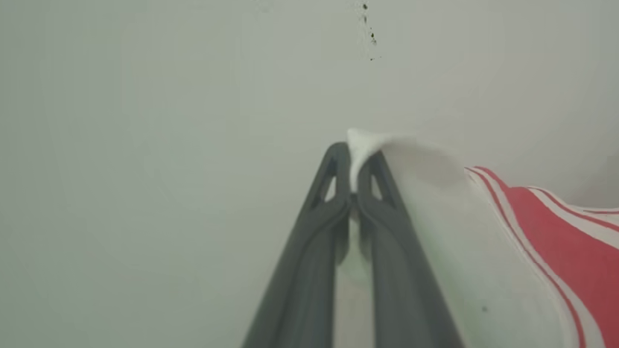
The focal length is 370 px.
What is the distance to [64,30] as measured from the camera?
1.133ft

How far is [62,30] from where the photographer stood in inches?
13.59

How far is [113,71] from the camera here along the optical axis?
0.359 meters

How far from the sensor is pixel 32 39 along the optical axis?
34.6 cm
